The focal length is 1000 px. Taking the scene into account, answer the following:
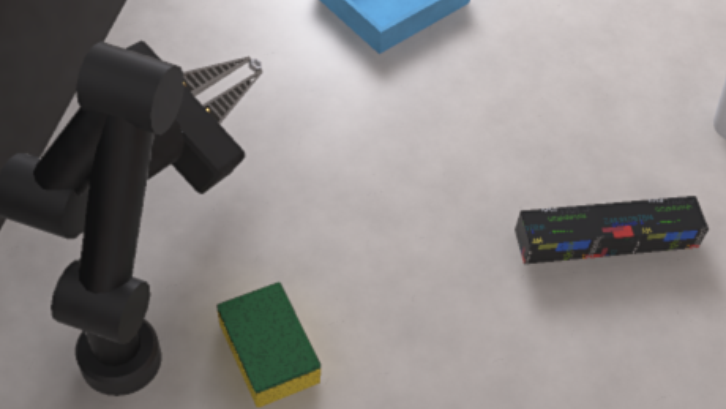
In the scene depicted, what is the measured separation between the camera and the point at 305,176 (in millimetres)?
1128

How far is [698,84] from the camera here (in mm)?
1245

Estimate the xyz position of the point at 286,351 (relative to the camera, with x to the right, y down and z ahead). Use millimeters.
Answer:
(-73, 140, 955)

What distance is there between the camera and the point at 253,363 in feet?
3.10

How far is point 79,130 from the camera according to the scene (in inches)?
32.29

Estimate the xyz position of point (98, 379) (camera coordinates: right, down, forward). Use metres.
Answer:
(-0.244, 0.163, 0.936)

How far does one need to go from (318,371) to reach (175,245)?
222 millimetres

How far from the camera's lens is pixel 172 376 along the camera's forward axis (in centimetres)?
97.6

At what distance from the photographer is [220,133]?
0.99m

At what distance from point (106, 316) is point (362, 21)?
0.54m

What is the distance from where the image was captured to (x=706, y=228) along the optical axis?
1.06m

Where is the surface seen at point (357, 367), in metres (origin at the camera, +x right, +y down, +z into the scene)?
(-0.006, 0.162, 0.990)

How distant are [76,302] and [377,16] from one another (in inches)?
23.12

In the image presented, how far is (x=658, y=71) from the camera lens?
49.36 inches

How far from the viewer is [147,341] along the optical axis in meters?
0.96
